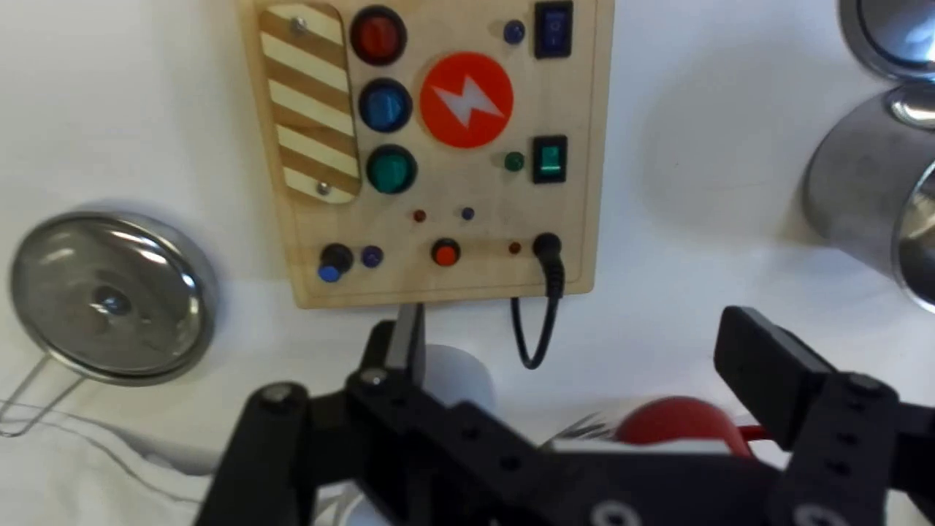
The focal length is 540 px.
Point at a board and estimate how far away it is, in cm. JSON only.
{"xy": [467, 277], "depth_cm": 26.1}
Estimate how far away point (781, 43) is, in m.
0.248
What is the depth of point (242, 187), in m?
0.268
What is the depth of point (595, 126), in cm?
23.1
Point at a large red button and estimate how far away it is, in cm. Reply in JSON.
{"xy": [378, 37], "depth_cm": 21.0}
